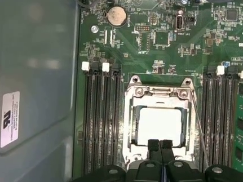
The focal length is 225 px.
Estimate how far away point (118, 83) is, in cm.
23.6
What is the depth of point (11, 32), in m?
0.121
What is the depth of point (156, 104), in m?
0.232
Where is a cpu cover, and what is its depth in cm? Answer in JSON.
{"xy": [157, 92], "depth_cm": 23.2}
